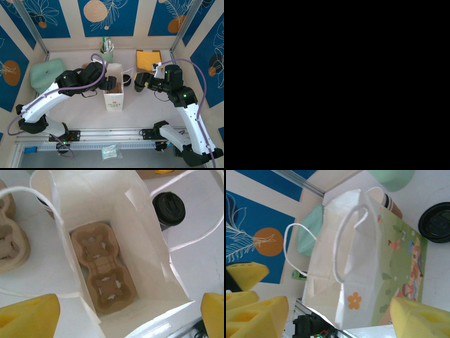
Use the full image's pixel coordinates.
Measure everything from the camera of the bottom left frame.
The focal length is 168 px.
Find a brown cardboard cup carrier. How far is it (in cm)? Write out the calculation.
Location: (102, 265)
Endpoints: (88, 224), (119, 310)
Size in pixels = √((119 − 88)² + (310 − 224)²) = 91 px
Real size ≈ 21.5 cm
Depth = focal length × real size / size in pixels = 168 × 21.5 / 91 = 39.7 cm
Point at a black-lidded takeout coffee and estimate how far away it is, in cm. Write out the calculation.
Location: (169, 210)
Endpoints: (164, 192), (176, 224)
Size in pixels = √((176 − 164)² + (224 − 192)²) = 34 px
Real size ≈ 8.4 cm
Depth = focal length × real size / size in pixels = 168 × 8.4 / 34 = 41.5 cm
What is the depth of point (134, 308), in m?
0.343
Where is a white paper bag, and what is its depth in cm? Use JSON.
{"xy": [118, 244], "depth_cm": 42.0}
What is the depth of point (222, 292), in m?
0.504
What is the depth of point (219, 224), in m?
0.587
